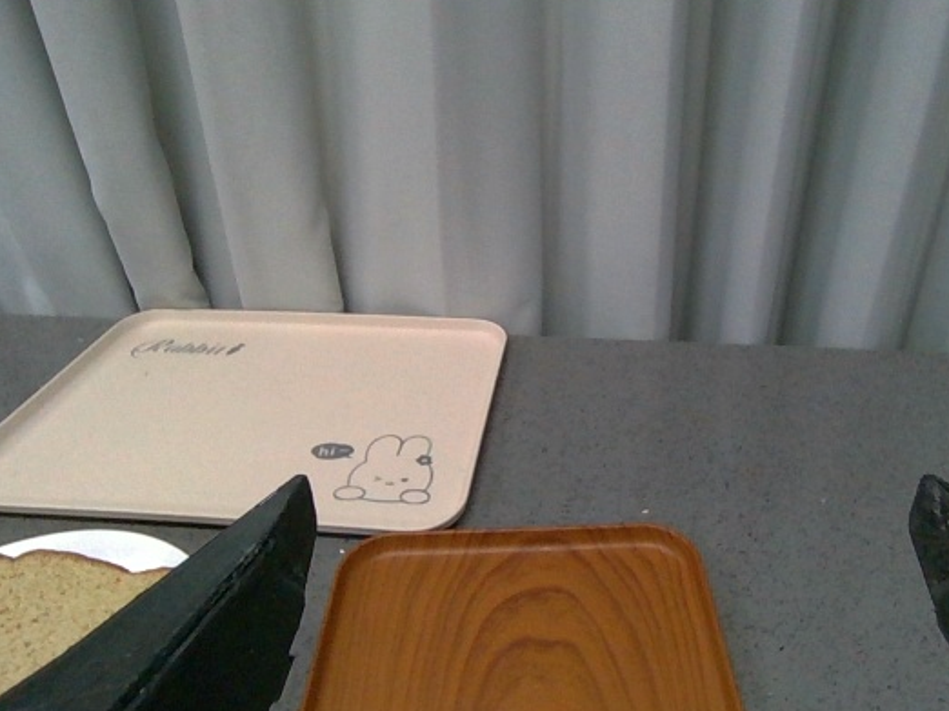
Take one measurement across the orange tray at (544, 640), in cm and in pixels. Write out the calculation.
Real size ≈ 22.1 cm
Edges: (320, 641), (722, 641)
Apparent size = 722 - 320 = 402 px
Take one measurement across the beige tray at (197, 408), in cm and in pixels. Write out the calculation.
Real size ≈ 37.8 cm
Edges: (17, 409), (482, 429)
Apparent size = √((482 - 17)² + (429 - 409)²) = 465 px
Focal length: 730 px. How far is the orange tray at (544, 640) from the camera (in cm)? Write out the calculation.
Distance = focal length · real size / apparent size = 730 · 22.1 / 402 = 40.1 cm
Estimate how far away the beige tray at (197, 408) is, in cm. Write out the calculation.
Distance = focal length · real size / apparent size = 730 · 37.8 / 465 = 59.3 cm
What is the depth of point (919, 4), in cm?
53.3
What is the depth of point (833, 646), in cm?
39.8
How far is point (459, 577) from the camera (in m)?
0.44
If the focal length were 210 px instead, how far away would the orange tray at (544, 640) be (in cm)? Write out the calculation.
Distance = focal length · real size / apparent size = 210 · 22.1 / 402 = 11.5 cm
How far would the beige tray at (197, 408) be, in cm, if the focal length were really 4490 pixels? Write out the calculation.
Distance = focal length · real size / apparent size = 4490 · 37.8 / 465 = 365.0 cm
